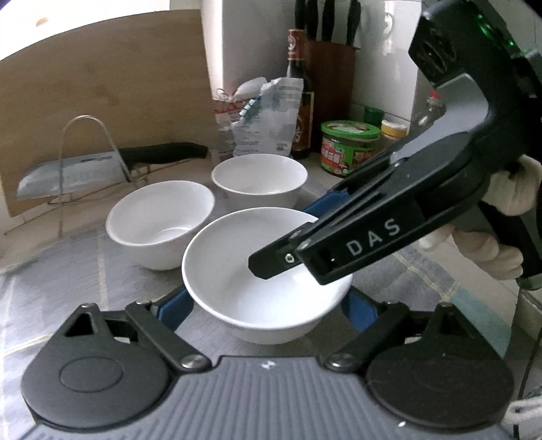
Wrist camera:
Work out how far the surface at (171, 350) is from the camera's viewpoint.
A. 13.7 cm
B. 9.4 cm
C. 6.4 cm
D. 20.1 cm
C.
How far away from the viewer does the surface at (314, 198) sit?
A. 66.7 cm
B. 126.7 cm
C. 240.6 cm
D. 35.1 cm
D.
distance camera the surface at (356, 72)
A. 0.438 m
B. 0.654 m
A.
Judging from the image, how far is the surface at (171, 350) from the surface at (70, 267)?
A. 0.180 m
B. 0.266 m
B.
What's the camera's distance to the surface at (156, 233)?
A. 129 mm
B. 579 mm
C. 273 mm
C.
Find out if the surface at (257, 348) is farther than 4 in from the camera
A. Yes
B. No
A.
